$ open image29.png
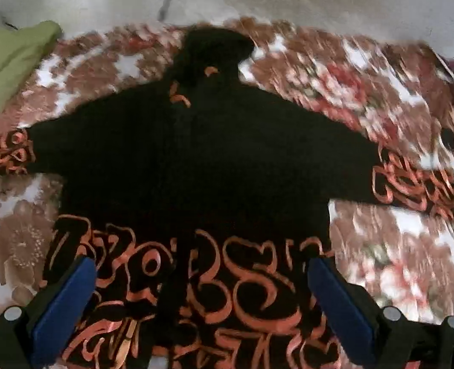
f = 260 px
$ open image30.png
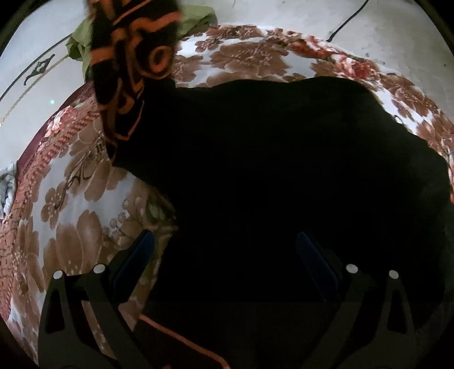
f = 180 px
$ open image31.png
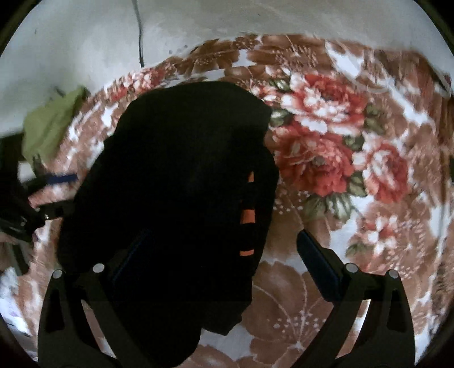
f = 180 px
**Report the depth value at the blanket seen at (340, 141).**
Approx. 0.244 m

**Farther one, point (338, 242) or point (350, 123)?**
Point (350, 123)

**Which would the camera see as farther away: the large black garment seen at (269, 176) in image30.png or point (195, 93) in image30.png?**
Point (195, 93) in image30.png

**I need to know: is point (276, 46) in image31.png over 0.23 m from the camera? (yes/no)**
Yes

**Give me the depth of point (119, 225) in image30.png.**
Approx. 0.165 m

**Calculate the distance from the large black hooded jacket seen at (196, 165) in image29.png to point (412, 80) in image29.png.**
Approx. 0.811 m

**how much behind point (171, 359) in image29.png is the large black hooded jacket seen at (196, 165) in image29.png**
Approx. 0.179 m

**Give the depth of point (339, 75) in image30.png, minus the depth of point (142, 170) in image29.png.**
-0.184 m

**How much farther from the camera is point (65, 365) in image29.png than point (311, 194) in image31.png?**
0.064 m

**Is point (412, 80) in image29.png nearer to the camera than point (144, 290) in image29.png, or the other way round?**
Point (144, 290) in image29.png

